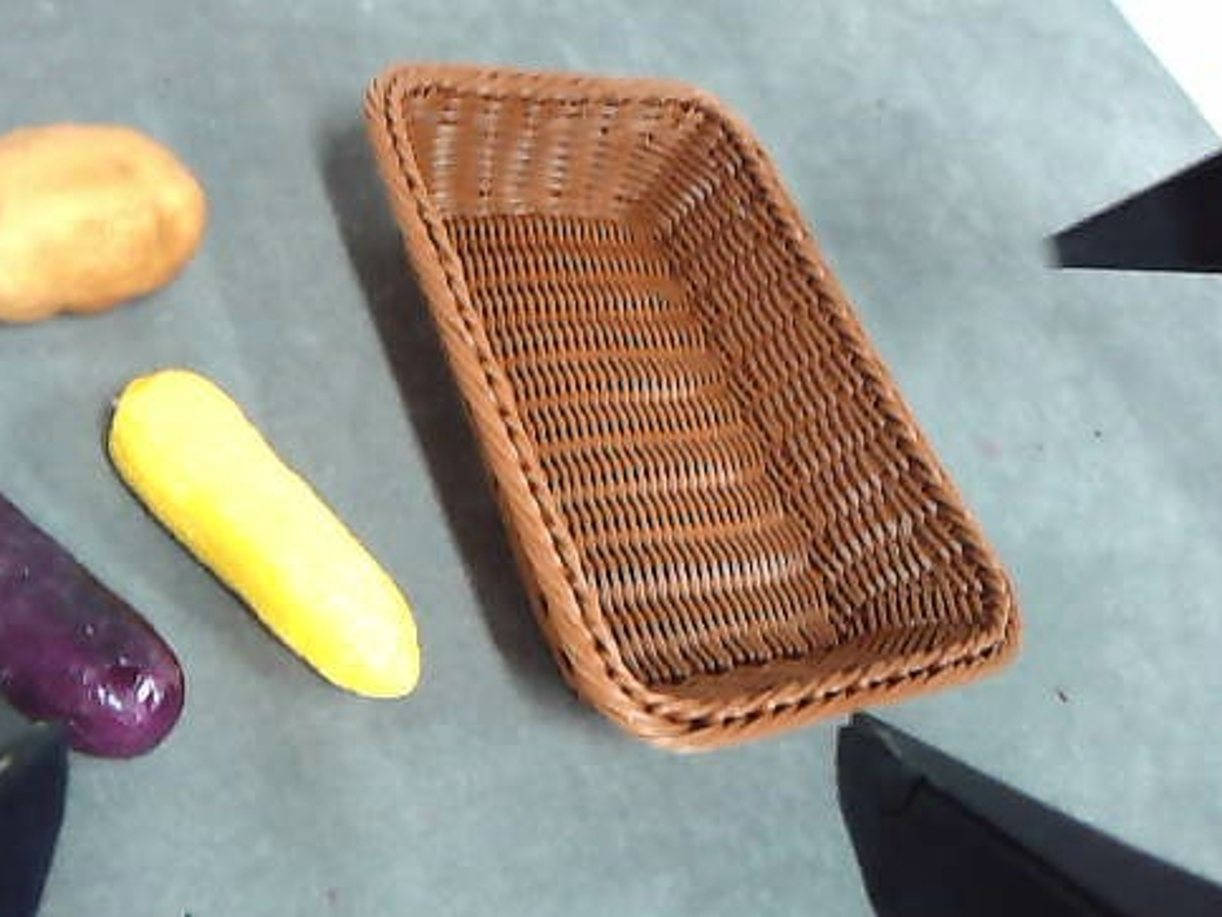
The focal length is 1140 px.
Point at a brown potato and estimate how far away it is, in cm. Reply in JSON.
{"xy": [69, 218], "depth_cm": 37.9}
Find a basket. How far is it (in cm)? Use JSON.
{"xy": [753, 559], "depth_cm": 46.8}
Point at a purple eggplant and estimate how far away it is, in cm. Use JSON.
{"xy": [79, 663], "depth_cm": 31.6}
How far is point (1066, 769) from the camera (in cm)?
48.6
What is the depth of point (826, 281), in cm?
48.8
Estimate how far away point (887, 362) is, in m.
0.581
